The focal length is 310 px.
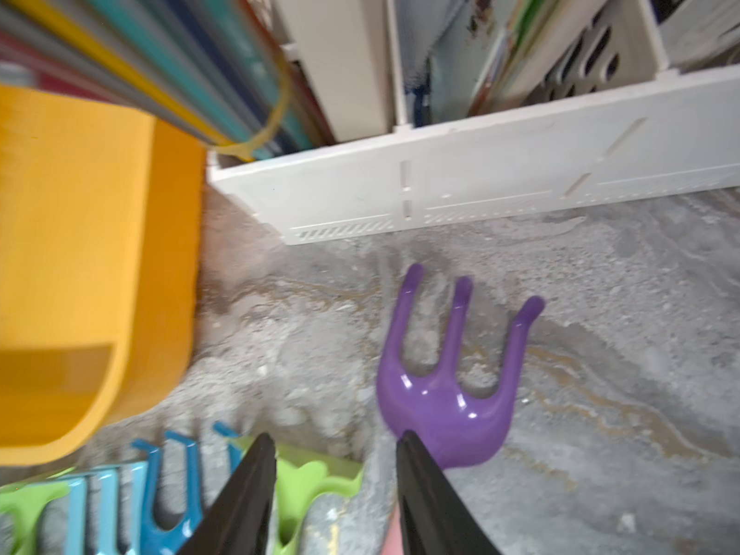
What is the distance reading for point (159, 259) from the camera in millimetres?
166

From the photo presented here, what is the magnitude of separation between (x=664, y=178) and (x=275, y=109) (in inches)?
7.24

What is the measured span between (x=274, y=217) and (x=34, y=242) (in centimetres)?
25.5

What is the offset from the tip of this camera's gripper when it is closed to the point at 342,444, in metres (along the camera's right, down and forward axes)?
(-0.008, 0.043, 0.090)

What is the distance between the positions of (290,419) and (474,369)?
11.5cm

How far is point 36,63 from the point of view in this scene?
0.054 meters

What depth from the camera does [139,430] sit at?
204 millimetres

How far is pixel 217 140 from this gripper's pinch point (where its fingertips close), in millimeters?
102

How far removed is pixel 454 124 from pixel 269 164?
71 mm

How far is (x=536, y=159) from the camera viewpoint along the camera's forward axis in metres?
0.136

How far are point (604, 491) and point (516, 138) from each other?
0.164m

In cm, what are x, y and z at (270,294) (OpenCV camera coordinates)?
(-7.0, 1.1, 20.8)

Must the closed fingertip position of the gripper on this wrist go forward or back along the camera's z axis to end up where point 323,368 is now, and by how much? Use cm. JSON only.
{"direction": "forward", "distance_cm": 9.9}

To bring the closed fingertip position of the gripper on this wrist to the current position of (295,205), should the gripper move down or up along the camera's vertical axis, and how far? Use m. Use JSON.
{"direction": "up", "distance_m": 0.084}

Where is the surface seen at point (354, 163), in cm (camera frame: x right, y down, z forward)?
(-0.7, -4.3, 12.5)

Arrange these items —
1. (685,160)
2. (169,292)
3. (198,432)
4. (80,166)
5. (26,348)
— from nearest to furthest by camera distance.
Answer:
(685,160)
(169,292)
(198,432)
(26,348)
(80,166)

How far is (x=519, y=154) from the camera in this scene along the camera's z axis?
0.429ft

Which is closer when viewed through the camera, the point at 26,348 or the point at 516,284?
the point at 516,284

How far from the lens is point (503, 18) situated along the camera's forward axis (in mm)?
124

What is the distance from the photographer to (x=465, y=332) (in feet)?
0.617

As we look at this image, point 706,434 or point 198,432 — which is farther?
point 198,432

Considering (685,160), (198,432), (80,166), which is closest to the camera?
(685,160)

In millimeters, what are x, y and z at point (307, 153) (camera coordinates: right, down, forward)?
(-25, -45, 119)

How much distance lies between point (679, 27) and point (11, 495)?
45.0 cm

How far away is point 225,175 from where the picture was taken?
4.83 inches

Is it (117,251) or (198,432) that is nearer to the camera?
(198,432)

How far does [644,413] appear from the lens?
170mm
